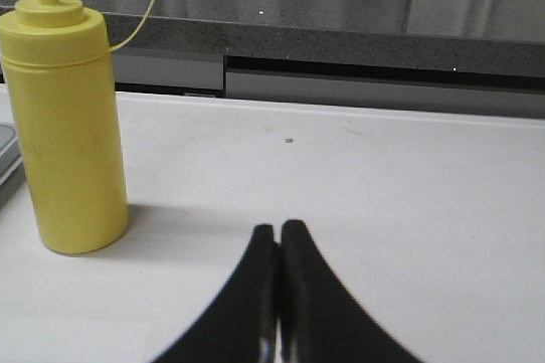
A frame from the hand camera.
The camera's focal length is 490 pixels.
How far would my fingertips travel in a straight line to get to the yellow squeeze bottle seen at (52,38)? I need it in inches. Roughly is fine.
9 inches
